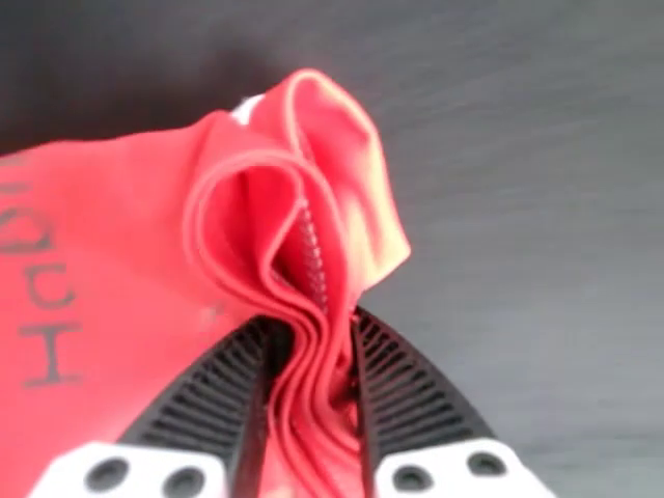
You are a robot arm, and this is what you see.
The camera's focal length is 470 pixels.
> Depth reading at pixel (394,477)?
7.3 cm
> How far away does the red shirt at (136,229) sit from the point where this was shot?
12.6 cm
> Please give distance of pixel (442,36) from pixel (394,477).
11.5 cm
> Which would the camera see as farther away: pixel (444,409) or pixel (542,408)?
pixel (542,408)
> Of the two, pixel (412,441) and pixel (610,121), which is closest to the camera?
pixel (412,441)
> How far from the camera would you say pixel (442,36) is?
13.4 cm
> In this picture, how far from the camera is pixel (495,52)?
13.5 cm
